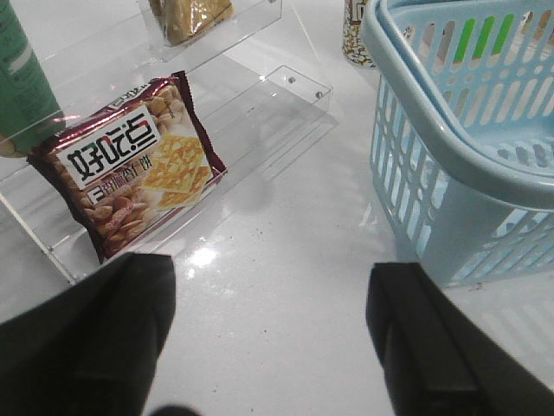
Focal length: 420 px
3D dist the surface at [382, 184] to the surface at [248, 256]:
15 cm
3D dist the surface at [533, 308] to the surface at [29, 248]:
46 cm
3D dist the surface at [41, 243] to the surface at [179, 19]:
24 cm
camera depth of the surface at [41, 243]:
39 cm
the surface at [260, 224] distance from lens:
43 cm
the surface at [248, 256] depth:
40 cm
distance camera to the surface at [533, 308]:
37 cm
